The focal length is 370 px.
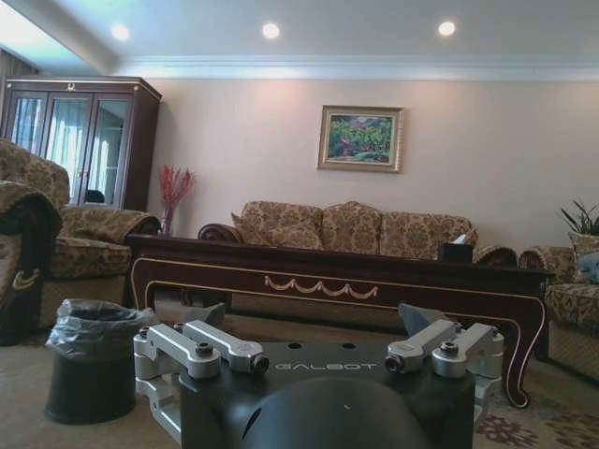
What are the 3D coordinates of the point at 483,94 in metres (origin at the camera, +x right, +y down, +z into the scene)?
(1.772, -1.255, 3.410)

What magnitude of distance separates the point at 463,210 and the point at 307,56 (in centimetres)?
214.5

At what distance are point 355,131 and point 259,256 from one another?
243.8cm

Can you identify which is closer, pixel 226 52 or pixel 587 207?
pixel 587 207

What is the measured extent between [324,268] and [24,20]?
3526 mm

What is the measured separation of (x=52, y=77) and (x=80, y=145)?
2.584ft

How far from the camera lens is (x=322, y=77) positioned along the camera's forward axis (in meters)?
3.68

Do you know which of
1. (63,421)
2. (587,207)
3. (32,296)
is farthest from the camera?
(587,207)

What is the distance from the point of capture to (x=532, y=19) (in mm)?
2845

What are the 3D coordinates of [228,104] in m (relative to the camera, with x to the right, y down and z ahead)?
(-0.687, -1.285, 3.810)

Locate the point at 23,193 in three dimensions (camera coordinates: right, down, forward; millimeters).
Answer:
(-1060, -134, 1420)

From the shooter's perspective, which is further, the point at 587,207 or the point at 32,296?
the point at 587,207

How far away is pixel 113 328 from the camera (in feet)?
3.11

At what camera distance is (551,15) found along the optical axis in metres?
2.79

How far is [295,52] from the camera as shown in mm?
3646

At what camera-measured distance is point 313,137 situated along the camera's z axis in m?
3.63

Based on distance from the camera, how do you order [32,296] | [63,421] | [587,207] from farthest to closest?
1. [587,207]
2. [32,296]
3. [63,421]

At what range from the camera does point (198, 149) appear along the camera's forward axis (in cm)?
381.2

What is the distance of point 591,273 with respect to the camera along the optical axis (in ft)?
5.82

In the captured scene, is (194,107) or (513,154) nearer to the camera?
(513,154)

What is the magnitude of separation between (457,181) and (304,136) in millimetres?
1508

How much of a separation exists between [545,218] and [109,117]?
4179mm

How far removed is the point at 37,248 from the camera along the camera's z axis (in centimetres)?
155.9
